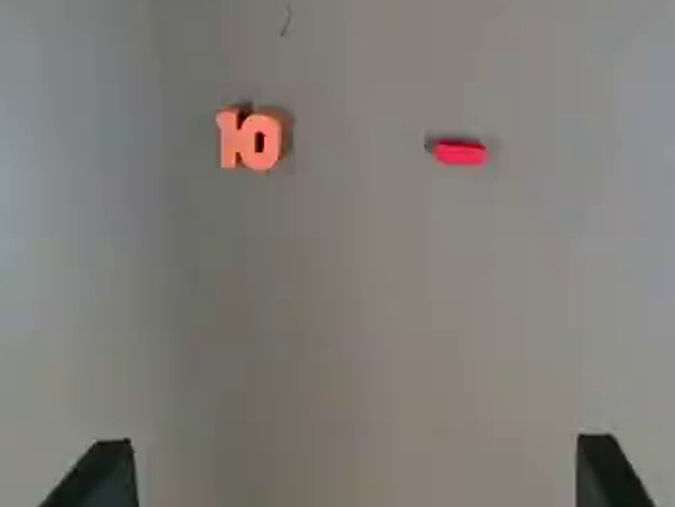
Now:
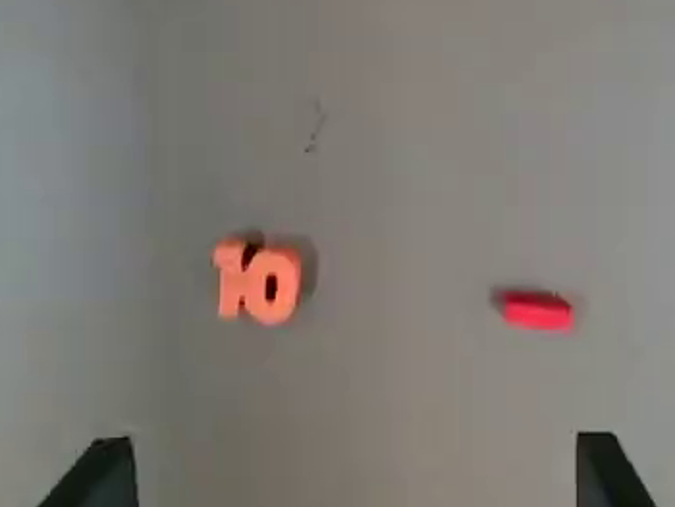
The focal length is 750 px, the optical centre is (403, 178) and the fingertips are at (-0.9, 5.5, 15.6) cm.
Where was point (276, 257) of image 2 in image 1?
[263, 119]
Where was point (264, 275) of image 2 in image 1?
[254, 133]
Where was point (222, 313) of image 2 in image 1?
[222, 165]
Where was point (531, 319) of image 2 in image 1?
[454, 156]
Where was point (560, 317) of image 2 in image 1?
[477, 155]
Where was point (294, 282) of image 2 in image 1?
[277, 137]
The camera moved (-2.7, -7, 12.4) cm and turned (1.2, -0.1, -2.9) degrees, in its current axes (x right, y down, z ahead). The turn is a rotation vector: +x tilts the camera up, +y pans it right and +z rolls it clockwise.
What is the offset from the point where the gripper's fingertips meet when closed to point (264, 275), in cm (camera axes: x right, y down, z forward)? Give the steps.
Same point in image 1: (254, 133)
Lens distortion: small
With the camera's turn undone = (254, 133) rotated by (-1.2, 0.1, 2.9) degrees = (258, 141)
Parallax in y = 141 - 275 = -134 px
Pixels from centre = 141 - 178 = -37 px
Depth = (focal length * move down - pixels from centre * move ahead) / parallax = (750 * (-7) - (-37) * 12.4) / (-134) = (-5250 - (-458.8)) / (-134) = -4791.2 / (-134) = 35.8 cm
Right of the camera = (x - centre x) * depth / focal length = (264 - 403) * 35.8 / 750 = -6.6 cm
Down from the camera = (y - centre y) * depth / focal length = (275 - 178) * 35.8 / 750 = 4.6 cm
Offset = (right, down, depth) - fingertips = (-6.6, 4.6, 35.8) - (-0.9, 5.5, 15.6) = (-5.7, -0.9, 20.2) cm
Is that point where the fingertips would close? no
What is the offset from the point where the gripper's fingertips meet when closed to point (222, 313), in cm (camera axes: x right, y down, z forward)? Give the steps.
Same point in image 1: (222, 165)
Lens distortion: small
With the camera's turn undone = (222, 165) rotated by (-1.2, 0.1, 2.9) degrees = (224, 172)
Parallax in y = 172 - 313 = -141 px
Pixels from centre = 172 - 178 = -6 px
Depth = (focal length * move down - pixels from centre * move ahead) / parallax = (750 * (-7) - (-6) * 12.4) / (-141) = (-5250 - (-74.4)) / (-141) = -5175.6 / (-141) = 36.7 cm
Right of the camera = (x - centre x) * depth / focal length = (222 - 403) * 36.7 / 750 = -8.9 cm
Down from the camera = (y - centre y) * depth / focal length = (313 - 178) * 36.7 / 750 = 6.6 cm
Offset = (right, down, depth) - fingertips = (-8.9, 6.6, 36.7) - (-0.9, 5.5, 15.6) = (-8.0, 1.1, 21.1) cm
Is that point where the fingertips would close? no
